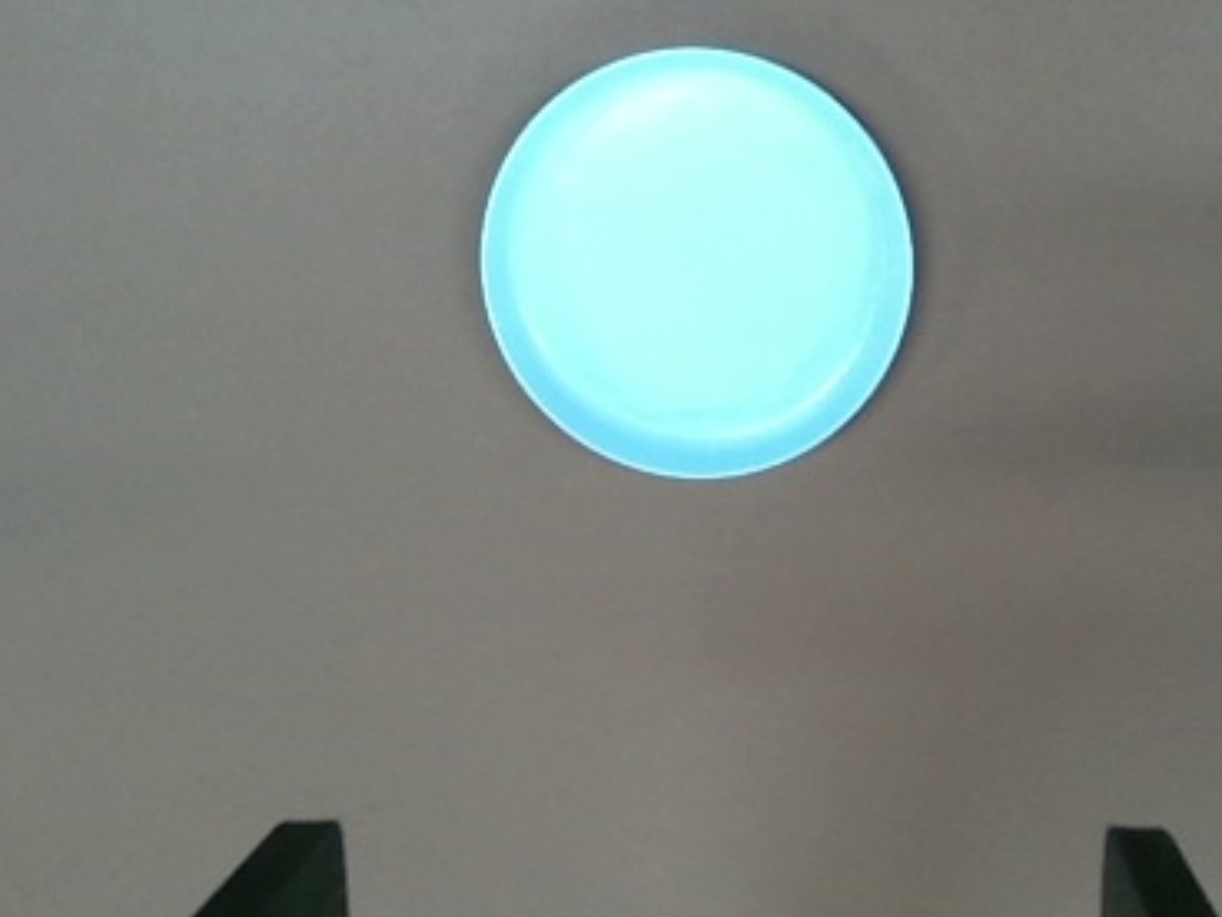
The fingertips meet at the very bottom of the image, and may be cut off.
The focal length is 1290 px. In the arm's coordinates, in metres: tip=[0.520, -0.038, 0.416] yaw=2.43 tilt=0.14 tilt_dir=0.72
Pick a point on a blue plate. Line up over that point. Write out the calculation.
Blue plate: at (695, 224)
Spot straight below the gripper: (799, 342)
Offset right in the picture: about -0.044 m
Offset up in the picture: about 0.053 m
Picture right, in the arm's axes = (cos(yaw), sin(yaw)) = (cos(2.43), sin(2.43)) = (-0.757, 0.653)
Picture up, in the arm's axes = (-sin(yaw), cos(yaw)) = (-0.653, -0.757)
Move = offset right * picture right + offset up * picture up = -0.044 * (-0.757, 0.653) + 0.053 * (-0.653, -0.757) = (-0.001, -0.069) m
Target = tip + move = (0.520, -0.038) + (-0.001, -0.069) = (0.519, -0.107) m
Distance to move = sqrt((-0.001)^2 + (-0.069)^2) = 0.069 m
Lined up already (within 0.02 m)? 0.069 >= 0.02, so no
